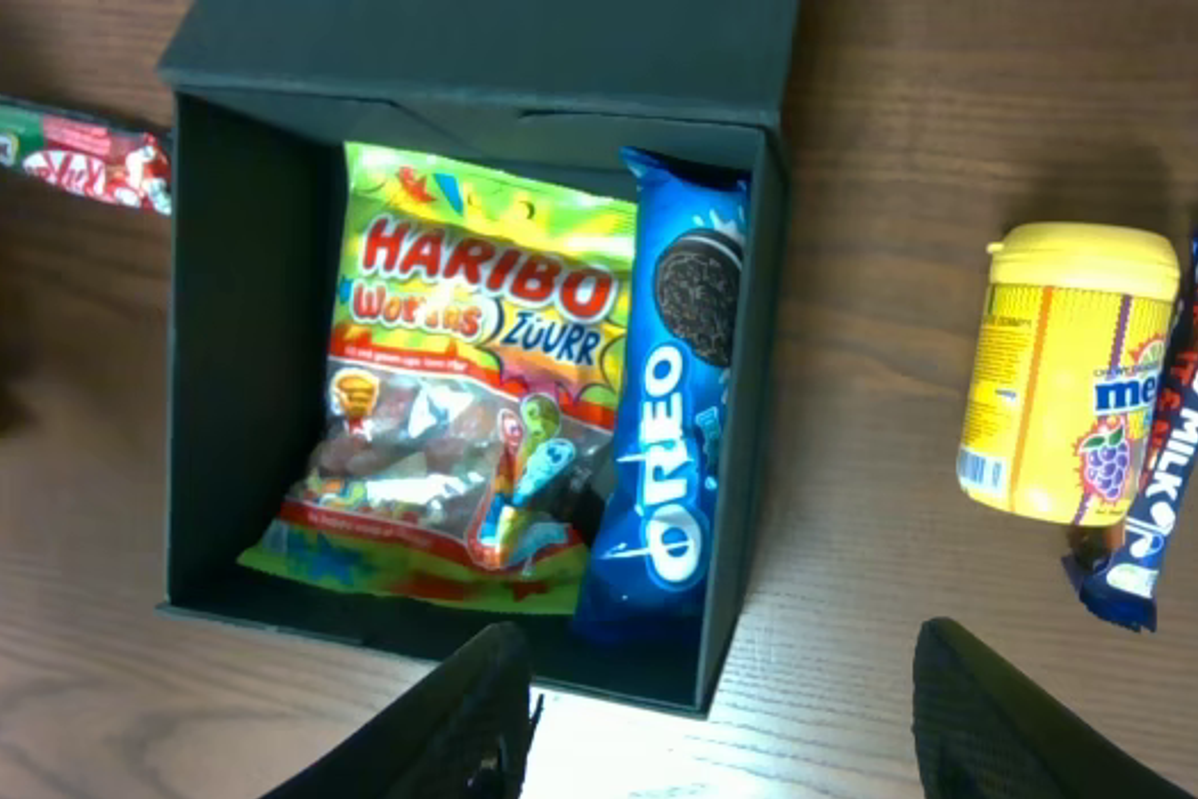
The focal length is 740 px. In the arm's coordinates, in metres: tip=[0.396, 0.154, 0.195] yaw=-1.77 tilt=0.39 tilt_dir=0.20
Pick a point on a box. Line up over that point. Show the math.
Box: pixel (519, 87)
Going straight down, the gripper lands at: (795, 457)
Gap right in the picture: about -0.080 m
Gap up in the picture: about 0.122 m
Picture right, in the arm's axes = (cos(yaw), sin(yaw)) = (cos(-1.77), sin(-1.77)) = (-0.198, -0.980)
Picture up, in the arm's axes = (-sin(yaw), cos(yaw)) = (0.980, -0.198)
Move = gap right * picture right + gap up * picture up = -0.080 * (-0.198, -0.980) + 0.122 * (0.980, -0.198) = (0.135, 0.054) m
Target = tip + move = (0.396, 0.154) + (0.135, 0.054) = (0.531, 0.208) m
Distance to move = sqrt(0.135^2 + 0.054^2) = 0.145 m
Lined up before the move (within 0.02 m)? 0.145 >= 0.02, so no
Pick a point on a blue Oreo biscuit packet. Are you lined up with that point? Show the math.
Blue Oreo biscuit packet: pixel (651, 546)
Going straight down, the gripper lands at: (795, 457)
Gap right in the picture: about -0.048 m
Gap up in the picture: about -0.026 m
Picture right, in the arm's axes = (cos(yaw), sin(yaw)) = (cos(-1.77), sin(-1.77)) = (-0.198, -0.980)
Picture up, in the arm's axes = (-sin(yaw), cos(yaw)) = (0.980, -0.198)
Move = gap right * picture right + gap up * picture up = -0.048 * (-0.198, -0.980) + (-0.026) * (0.980, -0.198) = (-0.016, 0.052) m
Target = tip + move = (0.396, 0.154) + (-0.016, 0.052) = (0.380, 0.206) m
Distance to move = sqrt((-0.016)^2 + 0.052^2) = 0.054 m
Lined up (within 0.02 m)? 0.054 >= 0.02, so no
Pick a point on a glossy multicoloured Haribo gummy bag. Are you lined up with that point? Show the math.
Glossy multicoloured Haribo gummy bag: pixel (427, 514)
Going straight down, the gripper lands at: (795, 457)
Gap right in the picture: about -0.147 m
Gap up in the picture: about -0.024 m
Picture right, in the arm's axes = (cos(yaw), sin(yaw)) = (cos(-1.77), sin(-1.77)) = (-0.198, -0.980)
Picture up, in the arm's axes = (-sin(yaw), cos(yaw)) = (0.980, -0.198)
Move = gap right * picture right + gap up * picture up = -0.147 * (-0.198, -0.980) + (-0.024) * (0.980, -0.198) = (0.006, 0.149) m
Target = tip + move = (0.396, 0.154) + (0.006, 0.149) = (0.402, 0.303) m
Distance to move = sqrt(0.006^2 + 0.149^2) = 0.149 m
Lined up (within 0.02 m)? 0.149 >= 0.02, so no
